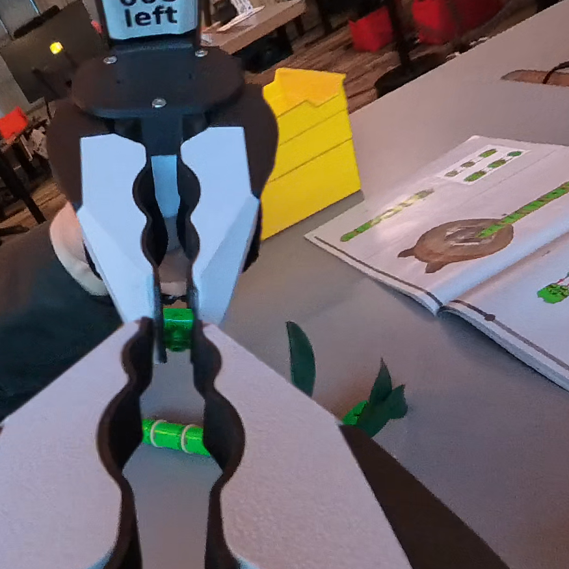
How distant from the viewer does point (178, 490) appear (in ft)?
0.921

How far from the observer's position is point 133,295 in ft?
0.523

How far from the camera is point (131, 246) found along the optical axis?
0.168 metres

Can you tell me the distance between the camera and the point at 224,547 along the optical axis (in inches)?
2.66

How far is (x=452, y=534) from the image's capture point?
0.076m

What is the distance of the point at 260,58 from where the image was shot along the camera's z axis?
1881mm

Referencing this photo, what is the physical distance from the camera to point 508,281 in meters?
0.321

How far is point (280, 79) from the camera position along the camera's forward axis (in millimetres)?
674
